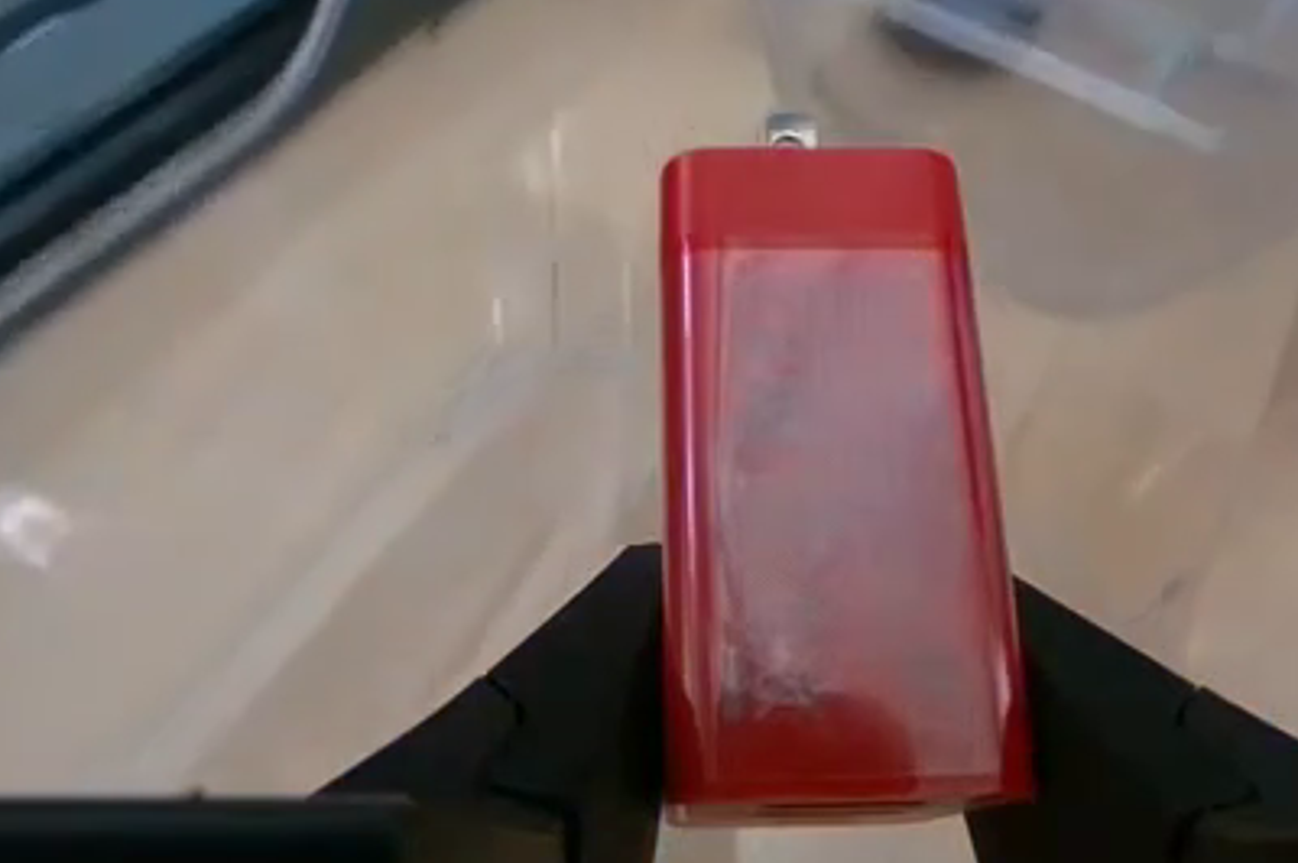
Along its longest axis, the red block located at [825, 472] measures 55 millimetres.
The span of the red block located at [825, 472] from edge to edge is 26 millimetres.
